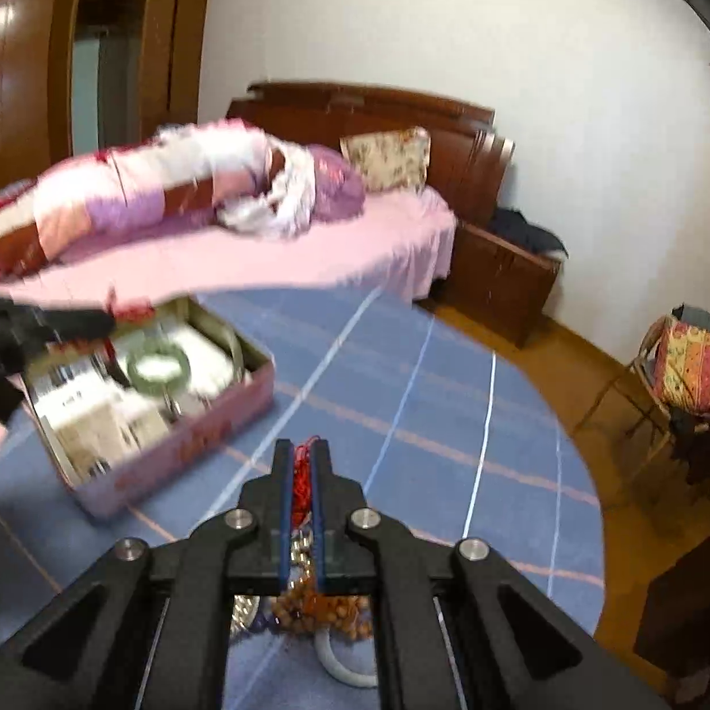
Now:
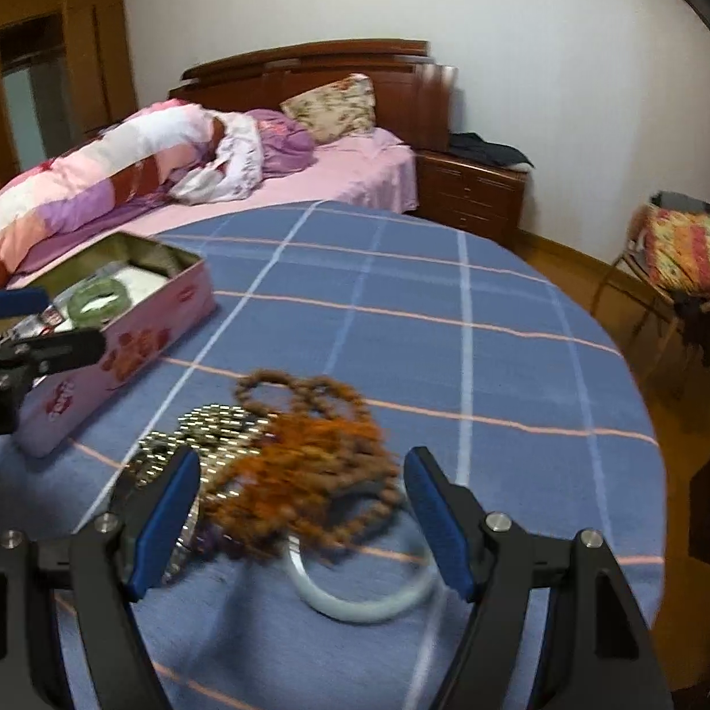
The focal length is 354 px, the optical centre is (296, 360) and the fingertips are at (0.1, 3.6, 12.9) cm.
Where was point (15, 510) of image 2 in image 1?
[72, 560]
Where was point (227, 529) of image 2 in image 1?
[277, 615]
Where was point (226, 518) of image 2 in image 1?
[283, 611]
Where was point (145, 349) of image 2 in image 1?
[208, 438]
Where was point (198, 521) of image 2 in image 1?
[258, 609]
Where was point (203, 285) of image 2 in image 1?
[266, 386]
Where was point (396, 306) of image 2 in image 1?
[427, 434]
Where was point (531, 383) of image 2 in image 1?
[519, 525]
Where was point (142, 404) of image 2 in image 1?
[202, 492]
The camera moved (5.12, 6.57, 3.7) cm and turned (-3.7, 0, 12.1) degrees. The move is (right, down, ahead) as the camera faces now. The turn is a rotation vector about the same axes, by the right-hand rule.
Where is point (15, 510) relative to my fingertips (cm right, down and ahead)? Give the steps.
In image 1: (72, 560)
Lens distortion: too large to triangulate
Estimated depth ≈ 15.2 cm
Right of the camera ≈ -17.5 cm
Down from the camera ≈ 9.3 cm
From the fingertips = (right, down, depth) − fingertips = (-17.5, 9.3, 15.2) − (0.1, 3.6, 12.9) = (-17.6, 5.7, 2.3) cm
Between the fingers? no
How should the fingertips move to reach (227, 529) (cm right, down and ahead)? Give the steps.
In image 1: (277, 615)
Lens distortion: too large to triangulate
Estimated depth ≈ 13.6 cm
Right of the camera ≈ -2.9 cm
Down from the camera ≈ 7.2 cm
From the fingertips = (right, down, depth) − fingertips = (-2.9, 7.2, 13.6) − (0.1, 3.6, 12.9) = (-3.0, 3.6, 0.7) cm
Between the fingers? no
